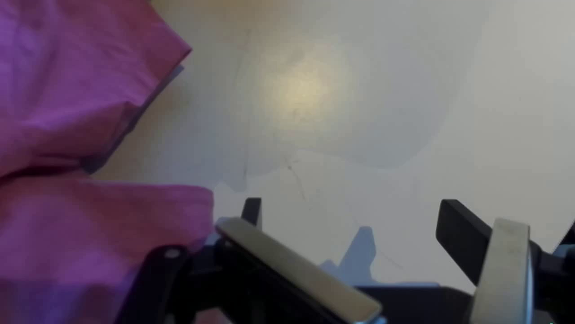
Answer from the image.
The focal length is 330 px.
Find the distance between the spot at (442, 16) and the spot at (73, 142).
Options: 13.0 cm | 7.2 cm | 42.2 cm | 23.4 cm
23.4 cm
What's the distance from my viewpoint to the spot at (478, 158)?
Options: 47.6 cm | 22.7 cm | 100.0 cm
22.7 cm
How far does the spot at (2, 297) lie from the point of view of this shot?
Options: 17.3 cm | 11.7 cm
11.7 cm
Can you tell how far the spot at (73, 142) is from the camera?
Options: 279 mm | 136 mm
136 mm
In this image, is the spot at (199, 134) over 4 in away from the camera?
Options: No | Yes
Yes
